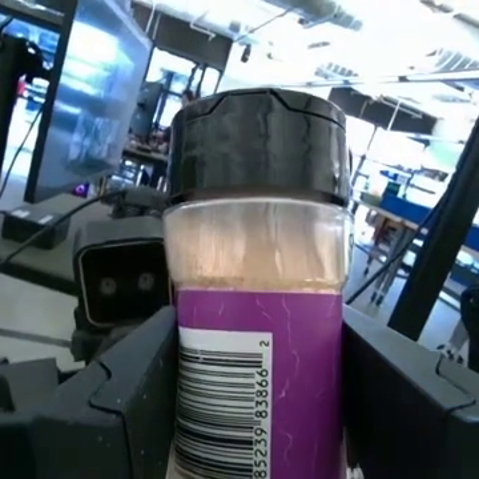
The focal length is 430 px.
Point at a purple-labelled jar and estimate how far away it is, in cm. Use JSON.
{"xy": [256, 266], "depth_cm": 8.7}
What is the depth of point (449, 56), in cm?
393.3
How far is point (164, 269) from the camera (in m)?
0.218
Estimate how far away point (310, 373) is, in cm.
8.6
